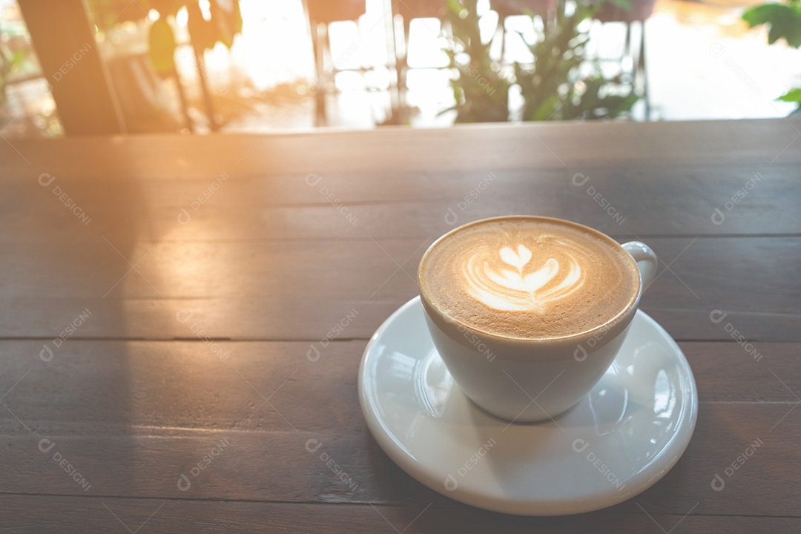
From the white saucer located at (537, 451) to the coffee cup located at (530, 310) it is 0.061 m.
From the white ceramic cup located at (534, 360) to the cup rim located at (542, 340) it is 0.010 m.
The white saucer appears at a camera distance of 0.335 m.
The estimated length of the cup rim is 0.096 m.
